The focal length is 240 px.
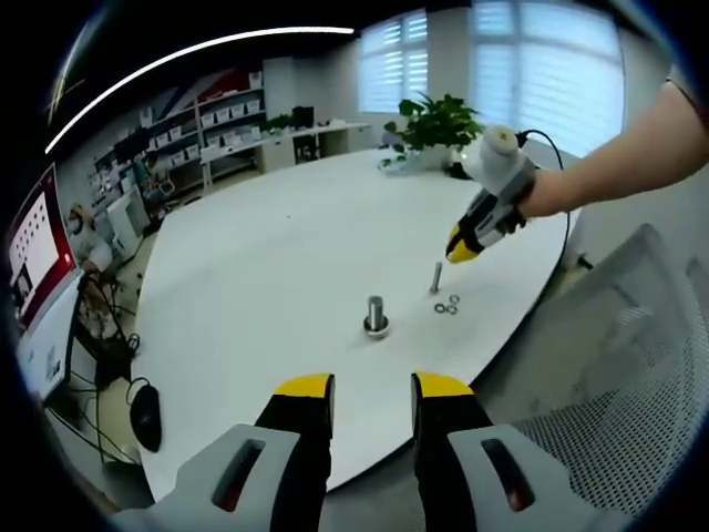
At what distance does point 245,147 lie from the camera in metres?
2.303

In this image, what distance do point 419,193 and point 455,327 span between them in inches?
20.89

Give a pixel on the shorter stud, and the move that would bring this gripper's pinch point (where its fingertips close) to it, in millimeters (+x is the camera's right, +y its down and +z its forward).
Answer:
(437, 276), offset (113, -40, 244)

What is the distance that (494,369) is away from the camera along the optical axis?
10.79 inches

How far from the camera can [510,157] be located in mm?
191

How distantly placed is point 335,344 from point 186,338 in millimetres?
276

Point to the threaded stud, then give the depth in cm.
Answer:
(376, 314), 30.1 cm

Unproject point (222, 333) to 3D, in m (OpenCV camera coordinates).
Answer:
(-0.244, 0.105, 0.327)

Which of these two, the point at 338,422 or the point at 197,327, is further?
the point at 197,327

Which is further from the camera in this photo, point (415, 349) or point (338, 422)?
point (415, 349)

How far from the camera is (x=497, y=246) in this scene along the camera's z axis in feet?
1.630

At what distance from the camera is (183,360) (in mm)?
276

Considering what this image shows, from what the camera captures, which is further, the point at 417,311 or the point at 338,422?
the point at 417,311

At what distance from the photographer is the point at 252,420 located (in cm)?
22.3

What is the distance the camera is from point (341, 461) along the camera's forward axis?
19.3 cm

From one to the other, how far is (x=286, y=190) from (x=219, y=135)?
4598mm

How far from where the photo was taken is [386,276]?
42.6 cm

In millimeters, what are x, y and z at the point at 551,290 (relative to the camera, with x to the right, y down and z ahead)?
(385, 44, 384)

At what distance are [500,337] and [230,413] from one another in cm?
40.1
